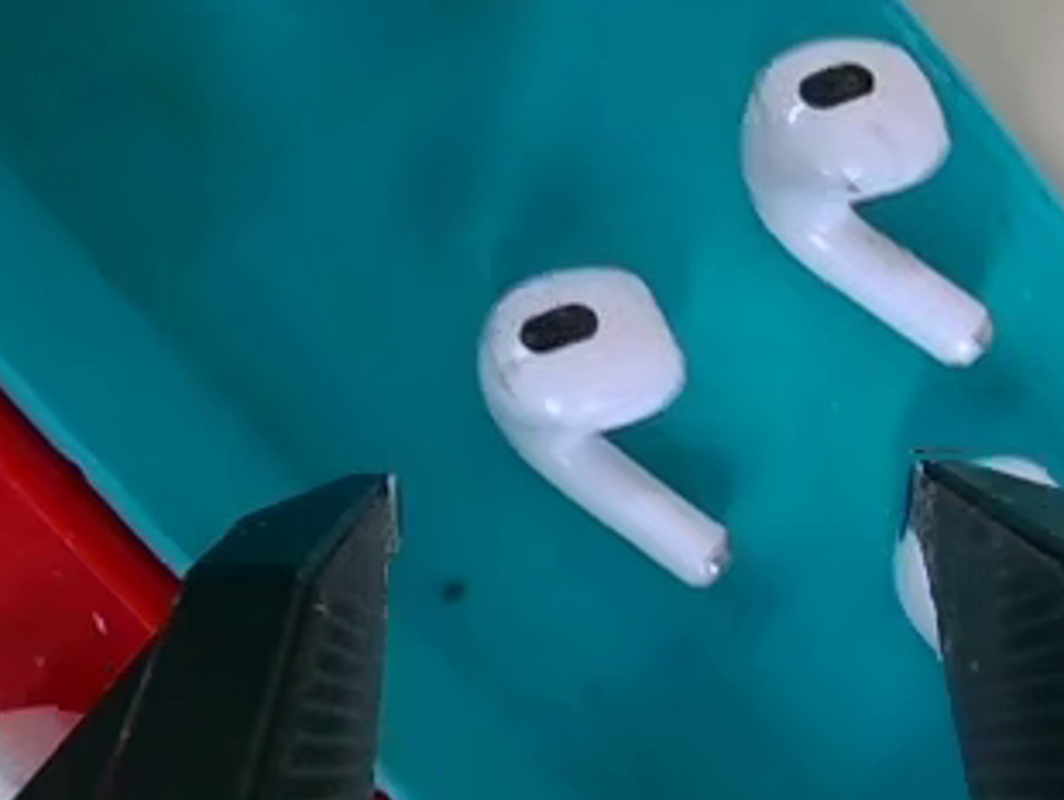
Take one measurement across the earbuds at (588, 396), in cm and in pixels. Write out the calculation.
Real size ~ 2.7 cm
Opposite edges: (559, 274), (623, 537)
Size in the image = sqrt((623 - 559)**2 + (537 - 274)**2) = 271 px
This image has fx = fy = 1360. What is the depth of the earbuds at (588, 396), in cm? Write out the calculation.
Depth = focal length * real size / size in the image = 1360 * 2.7 / 271 = 13.5 cm
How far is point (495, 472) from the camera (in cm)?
13.9
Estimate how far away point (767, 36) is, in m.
0.133
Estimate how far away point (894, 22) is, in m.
0.134
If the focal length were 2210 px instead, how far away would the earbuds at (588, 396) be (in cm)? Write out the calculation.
Depth = focal length * real size / size in the image = 2210 * 2.7 / 271 = 22.0 cm
